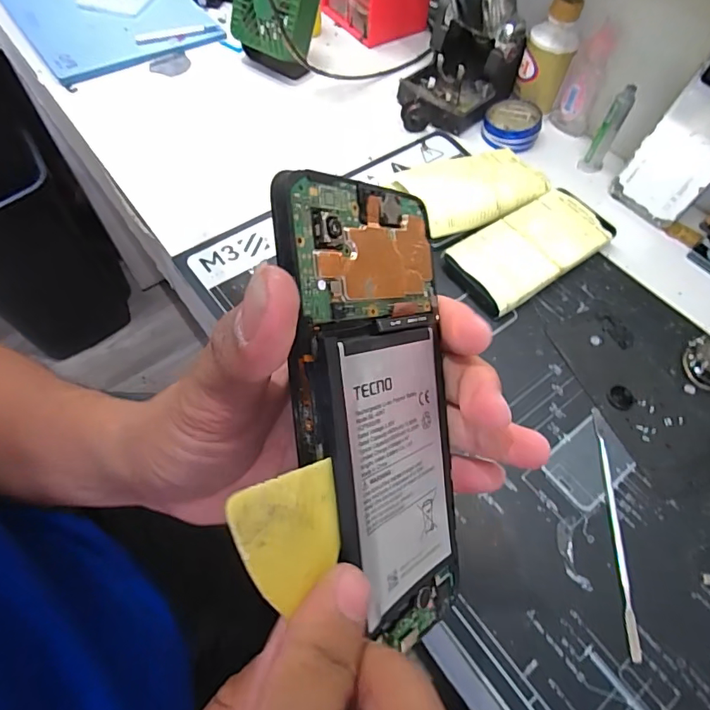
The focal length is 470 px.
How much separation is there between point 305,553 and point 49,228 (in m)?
1.090

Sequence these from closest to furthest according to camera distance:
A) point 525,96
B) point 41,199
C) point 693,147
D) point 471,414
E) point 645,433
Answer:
point 471,414, point 645,433, point 693,147, point 525,96, point 41,199

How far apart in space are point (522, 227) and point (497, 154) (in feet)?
0.391

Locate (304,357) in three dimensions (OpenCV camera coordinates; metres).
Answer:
(-0.014, 0.001, 0.131)

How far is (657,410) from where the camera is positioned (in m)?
0.369

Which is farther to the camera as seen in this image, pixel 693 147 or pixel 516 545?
pixel 693 147

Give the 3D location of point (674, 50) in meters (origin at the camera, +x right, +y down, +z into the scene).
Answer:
(0.299, -0.285, 0.441)

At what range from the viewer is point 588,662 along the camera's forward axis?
286 millimetres

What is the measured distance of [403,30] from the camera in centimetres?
62.8

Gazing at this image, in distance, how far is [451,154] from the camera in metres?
0.517

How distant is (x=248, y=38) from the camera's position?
0.560 metres

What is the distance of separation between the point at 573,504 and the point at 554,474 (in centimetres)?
2.3

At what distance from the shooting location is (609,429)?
36.4 centimetres

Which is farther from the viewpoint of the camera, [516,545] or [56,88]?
[56,88]

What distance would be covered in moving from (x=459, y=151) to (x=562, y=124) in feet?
0.460

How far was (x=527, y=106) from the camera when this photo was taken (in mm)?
533

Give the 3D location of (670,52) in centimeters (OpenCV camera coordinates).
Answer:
(29.8, -28.6, 44.5)

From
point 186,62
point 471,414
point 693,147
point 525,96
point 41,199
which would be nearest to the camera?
point 471,414

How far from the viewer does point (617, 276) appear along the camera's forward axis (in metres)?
0.444

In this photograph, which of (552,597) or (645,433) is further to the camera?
(645,433)

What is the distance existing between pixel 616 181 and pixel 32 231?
3.403 feet

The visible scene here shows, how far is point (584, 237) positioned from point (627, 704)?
0.355 meters

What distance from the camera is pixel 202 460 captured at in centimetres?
16.0
